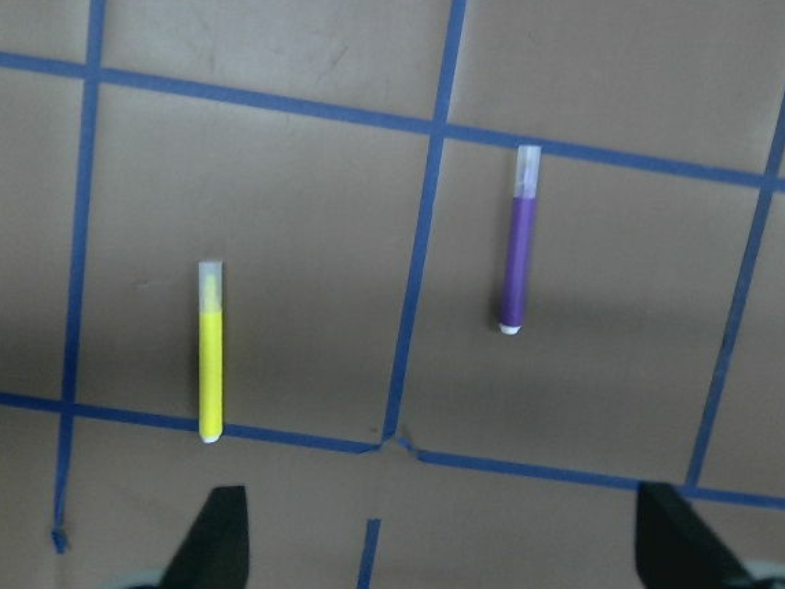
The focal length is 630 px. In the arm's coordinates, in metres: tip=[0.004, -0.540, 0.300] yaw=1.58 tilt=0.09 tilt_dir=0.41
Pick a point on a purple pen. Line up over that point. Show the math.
Purple pen: pixel (527, 153)
Spot straight below the gripper: (399, 265)
Gap right in the image ≈ 0.089 m
Gap up in the image ≈ 0.079 m
Image right, in the arm's axes = (cos(yaw), sin(yaw)) = (cos(1.58), sin(1.58)) = (-0.009, 1.000)
Image up, in the arm's axes = (-sin(yaw), cos(yaw)) = (-1.000, -0.009)
Move = gap right × image right + gap up × image up = 0.089 × (-0.009, 1.000) + 0.079 × (-1.000, -0.009) = (-0.080, 0.088) m
Goal = tip + move = (0.004, -0.540) + (-0.080, 0.088) = (-0.076, -0.452) m
Distance to move = √((-0.080)² + 0.088²) = 0.119 m
Lined up before the move (within 0.02 m)? 0.119 ≥ 0.02, so no
